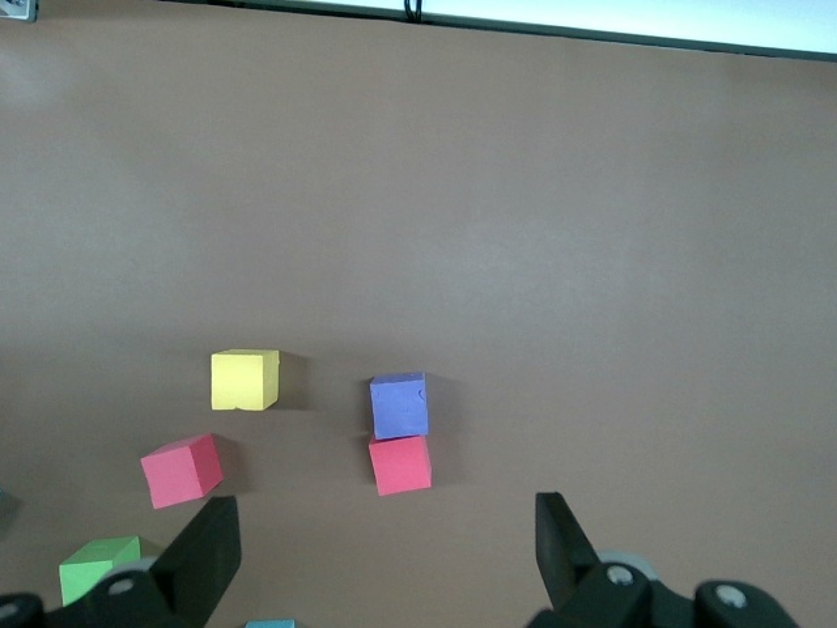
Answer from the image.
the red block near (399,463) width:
6.3 cm
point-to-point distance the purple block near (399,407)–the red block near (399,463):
6.2 cm
